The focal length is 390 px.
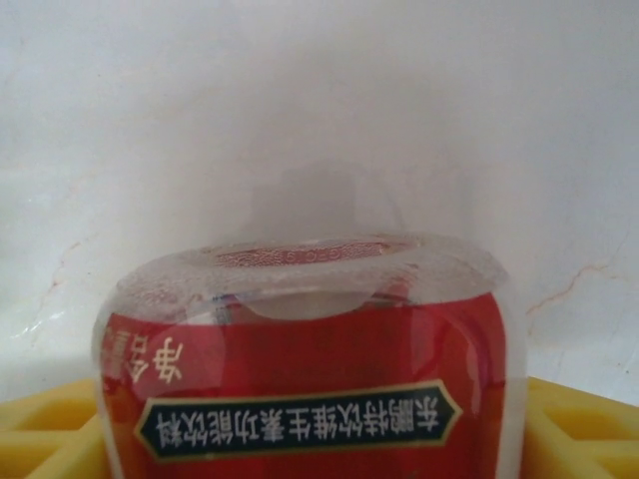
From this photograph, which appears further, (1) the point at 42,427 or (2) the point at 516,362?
(2) the point at 516,362

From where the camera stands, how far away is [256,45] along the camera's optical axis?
4.08 inches

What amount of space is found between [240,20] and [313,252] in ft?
0.212

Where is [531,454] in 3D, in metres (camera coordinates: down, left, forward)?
(0.033, -0.033, 0.060)

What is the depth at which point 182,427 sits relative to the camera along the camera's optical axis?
5.5 cm

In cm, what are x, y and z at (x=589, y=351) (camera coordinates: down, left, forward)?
(3.3, -8.0, 11.4)

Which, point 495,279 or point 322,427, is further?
point 495,279

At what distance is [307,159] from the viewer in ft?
0.350

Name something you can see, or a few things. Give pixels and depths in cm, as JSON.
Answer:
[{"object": "red label", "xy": [300, 389], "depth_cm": 5.5}]

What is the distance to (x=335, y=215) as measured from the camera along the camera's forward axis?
108mm

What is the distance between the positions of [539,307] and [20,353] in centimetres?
14.8

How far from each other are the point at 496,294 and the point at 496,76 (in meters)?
0.061

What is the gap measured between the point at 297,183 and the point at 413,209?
3.3cm

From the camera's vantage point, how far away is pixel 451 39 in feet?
0.345

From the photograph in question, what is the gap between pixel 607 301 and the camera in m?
0.113

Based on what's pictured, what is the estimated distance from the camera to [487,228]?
110mm

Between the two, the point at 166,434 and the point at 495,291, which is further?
the point at 495,291

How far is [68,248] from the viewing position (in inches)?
4.20
